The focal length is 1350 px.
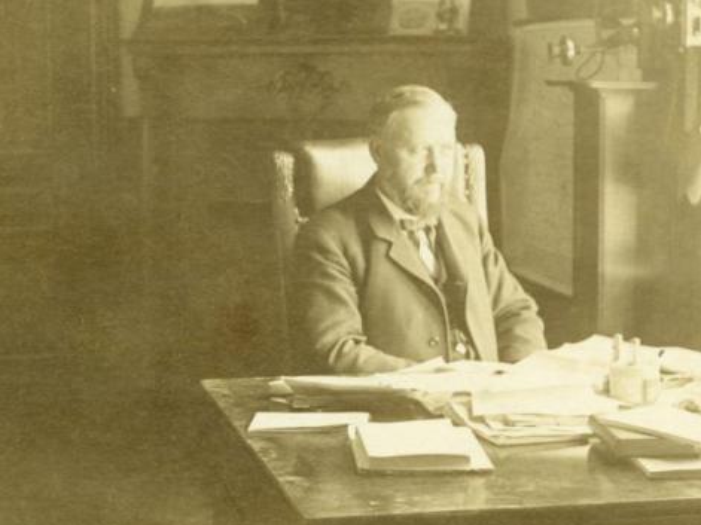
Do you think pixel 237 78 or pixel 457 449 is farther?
pixel 237 78

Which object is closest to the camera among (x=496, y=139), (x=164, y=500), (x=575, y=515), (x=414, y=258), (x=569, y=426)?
(x=575, y=515)

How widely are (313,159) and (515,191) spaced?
2.16 m

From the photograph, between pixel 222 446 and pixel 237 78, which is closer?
pixel 222 446

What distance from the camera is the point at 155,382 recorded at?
16.6 ft

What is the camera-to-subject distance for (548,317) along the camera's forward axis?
4.33m

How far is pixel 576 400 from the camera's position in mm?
2050

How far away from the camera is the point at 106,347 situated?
5.14 meters

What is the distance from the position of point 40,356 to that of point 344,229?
8.48 ft

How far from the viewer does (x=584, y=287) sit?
3.66 meters

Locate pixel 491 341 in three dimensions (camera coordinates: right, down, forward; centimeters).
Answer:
(31, 17, 296)

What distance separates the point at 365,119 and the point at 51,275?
51.7 inches

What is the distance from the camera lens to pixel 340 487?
168 centimetres

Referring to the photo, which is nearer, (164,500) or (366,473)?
(366,473)

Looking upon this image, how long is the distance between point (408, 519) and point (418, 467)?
16cm

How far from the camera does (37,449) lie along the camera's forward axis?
4.24 meters

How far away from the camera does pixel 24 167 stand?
5189 millimetres

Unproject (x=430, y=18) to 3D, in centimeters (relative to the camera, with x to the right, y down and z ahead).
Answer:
(30, -90, 497)

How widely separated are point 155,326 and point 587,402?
10.6 ft

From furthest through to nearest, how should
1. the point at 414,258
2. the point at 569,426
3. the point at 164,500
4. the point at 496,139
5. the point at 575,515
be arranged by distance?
the point at 496,139 → the point at 164,500 → the point at 414,258 → the point at 569,426 → the point at 575,515

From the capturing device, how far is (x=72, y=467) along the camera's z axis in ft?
13.4

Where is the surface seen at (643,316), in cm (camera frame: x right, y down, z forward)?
(79, 14, 361)

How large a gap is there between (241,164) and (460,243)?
223 centimetres
